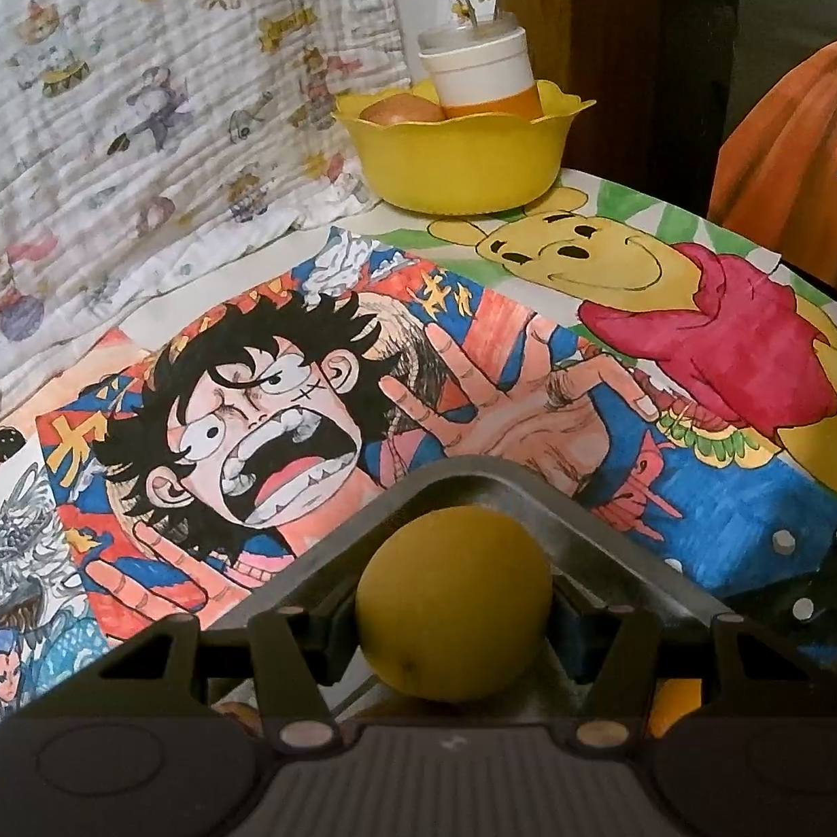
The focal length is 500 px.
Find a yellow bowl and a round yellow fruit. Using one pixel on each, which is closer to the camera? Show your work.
Yellow bowl: at (457, 157), depth: about 31.5 cm
Round yellow fruit: at (454, 601), depth: about 11.5 cm
Compare the depths: 11.5 < 31.5
Answer: round yellow fruit
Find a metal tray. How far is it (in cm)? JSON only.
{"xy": [621, 538], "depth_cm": 18.1}
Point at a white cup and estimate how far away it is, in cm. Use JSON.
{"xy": [481, 66], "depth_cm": 27.5}
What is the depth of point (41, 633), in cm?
17.1
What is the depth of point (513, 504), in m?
0.20
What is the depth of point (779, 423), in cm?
21.8
